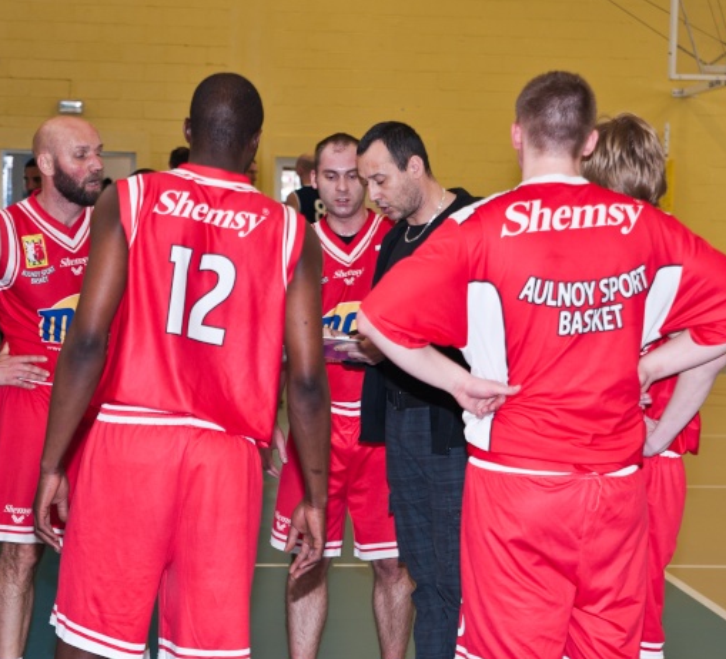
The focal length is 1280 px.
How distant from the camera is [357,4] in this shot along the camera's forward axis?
1808 centimetres

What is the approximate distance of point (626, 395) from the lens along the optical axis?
2890mm

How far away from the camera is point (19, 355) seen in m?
4.30

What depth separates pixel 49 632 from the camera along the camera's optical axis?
17.7 ft

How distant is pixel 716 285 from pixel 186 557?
1.39m

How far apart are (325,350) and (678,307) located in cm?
140

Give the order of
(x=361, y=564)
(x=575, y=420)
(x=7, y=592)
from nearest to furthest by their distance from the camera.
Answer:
(x=575, y=420), (x=7, y=592), (x=361, y=564)

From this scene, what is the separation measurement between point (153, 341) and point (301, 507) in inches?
23.0

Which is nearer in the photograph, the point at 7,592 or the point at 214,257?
the point at 214,257

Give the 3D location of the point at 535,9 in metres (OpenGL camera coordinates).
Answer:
(2.46, 4.56, -18.37)

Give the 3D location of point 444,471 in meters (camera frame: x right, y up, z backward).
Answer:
(0.24, -0.43, -3.83)

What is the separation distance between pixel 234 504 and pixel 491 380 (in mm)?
672

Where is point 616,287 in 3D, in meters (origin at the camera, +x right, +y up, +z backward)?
(0.56, 0.09, -2.82)

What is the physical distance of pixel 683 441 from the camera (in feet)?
11.2

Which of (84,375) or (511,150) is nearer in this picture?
(84,375)

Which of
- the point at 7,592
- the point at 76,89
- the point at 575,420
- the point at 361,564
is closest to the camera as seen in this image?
the point at 575,420

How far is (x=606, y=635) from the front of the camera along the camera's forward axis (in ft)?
9.41

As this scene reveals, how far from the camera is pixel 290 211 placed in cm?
308

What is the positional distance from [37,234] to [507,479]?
2.11 meters

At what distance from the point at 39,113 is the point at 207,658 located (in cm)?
1593

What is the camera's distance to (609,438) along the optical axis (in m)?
2.86

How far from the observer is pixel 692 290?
2977mm
